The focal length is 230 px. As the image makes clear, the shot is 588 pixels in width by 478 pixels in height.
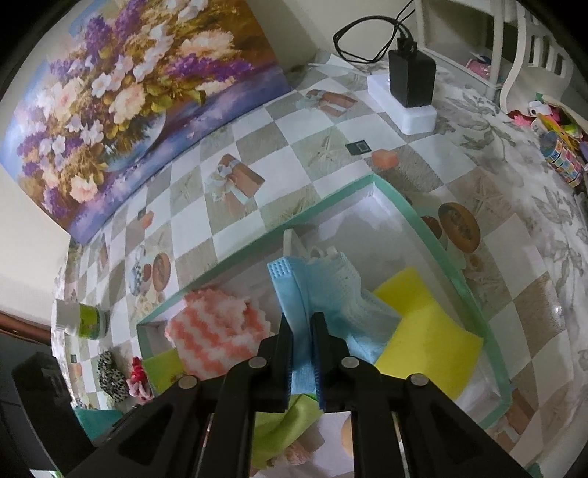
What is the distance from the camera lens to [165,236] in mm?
266

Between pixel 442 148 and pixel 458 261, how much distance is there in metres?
0.135

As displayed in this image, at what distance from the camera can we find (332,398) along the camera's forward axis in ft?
0.203

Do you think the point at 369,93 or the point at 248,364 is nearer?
the point at 248,364

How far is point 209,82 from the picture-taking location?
25.0cm

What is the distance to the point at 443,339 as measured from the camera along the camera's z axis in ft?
0.378

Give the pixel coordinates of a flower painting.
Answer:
(121,92)

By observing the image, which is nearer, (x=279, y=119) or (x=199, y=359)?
(x=199, y=359)

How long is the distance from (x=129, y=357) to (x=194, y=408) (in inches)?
11.28

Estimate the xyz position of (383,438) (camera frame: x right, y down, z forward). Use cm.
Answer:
(2.1, 4.5, 4.1)

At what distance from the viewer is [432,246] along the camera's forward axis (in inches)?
5.88

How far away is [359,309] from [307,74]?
1.336 ft

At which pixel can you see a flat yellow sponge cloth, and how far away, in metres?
[430,331], 0.120 metres

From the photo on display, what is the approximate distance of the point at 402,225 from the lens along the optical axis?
6.95 inches

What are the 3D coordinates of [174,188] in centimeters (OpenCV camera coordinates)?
(-18.6, -10.6, 29.2)

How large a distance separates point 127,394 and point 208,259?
0.788ft

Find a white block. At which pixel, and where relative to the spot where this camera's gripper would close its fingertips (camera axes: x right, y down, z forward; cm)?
[419,120], offset (13.7, -19.5, 6.5)

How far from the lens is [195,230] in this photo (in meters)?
0.250

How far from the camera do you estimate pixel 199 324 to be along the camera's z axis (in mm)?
158

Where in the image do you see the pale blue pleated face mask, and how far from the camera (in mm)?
(309, 294), 121 mm

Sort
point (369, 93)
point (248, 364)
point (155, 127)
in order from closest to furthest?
1. point (248, 364)
2. point (369, 93)
3. point (155, 127)
